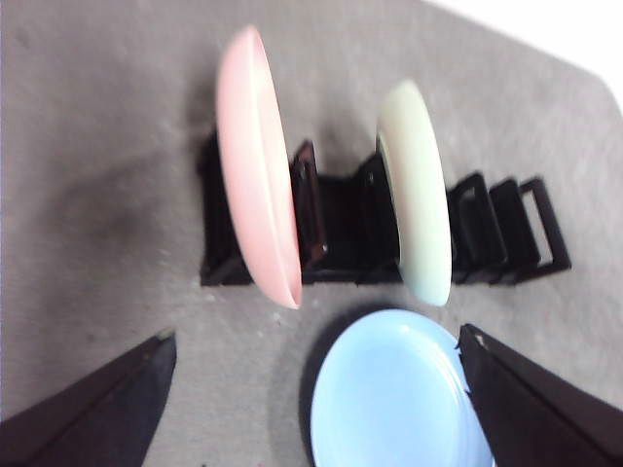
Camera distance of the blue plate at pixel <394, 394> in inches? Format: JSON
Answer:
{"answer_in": 16.5}
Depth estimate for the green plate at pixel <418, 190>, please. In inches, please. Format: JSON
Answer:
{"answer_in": 12.3}
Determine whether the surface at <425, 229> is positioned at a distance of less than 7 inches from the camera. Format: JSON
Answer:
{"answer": false}
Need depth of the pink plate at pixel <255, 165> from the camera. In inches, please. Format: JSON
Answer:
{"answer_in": 10.0}
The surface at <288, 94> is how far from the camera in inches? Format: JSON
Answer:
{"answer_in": 19.6}
